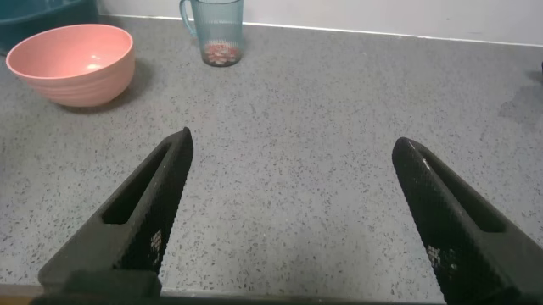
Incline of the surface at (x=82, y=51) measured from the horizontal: 65°
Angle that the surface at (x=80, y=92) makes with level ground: 72°
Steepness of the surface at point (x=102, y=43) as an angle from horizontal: 68°
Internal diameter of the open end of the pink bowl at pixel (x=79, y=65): 137 mm
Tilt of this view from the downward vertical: 44°
